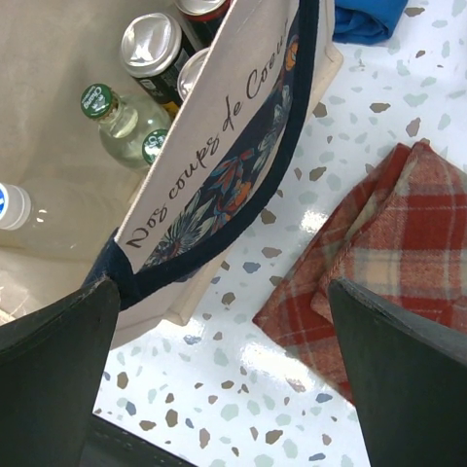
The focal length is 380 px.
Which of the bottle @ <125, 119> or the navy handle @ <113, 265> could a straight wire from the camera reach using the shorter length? the navy handle
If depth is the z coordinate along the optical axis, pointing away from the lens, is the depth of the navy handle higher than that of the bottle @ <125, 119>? no
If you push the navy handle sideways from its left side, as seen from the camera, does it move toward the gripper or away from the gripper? toward the gripper
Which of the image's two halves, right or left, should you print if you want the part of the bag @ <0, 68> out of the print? right
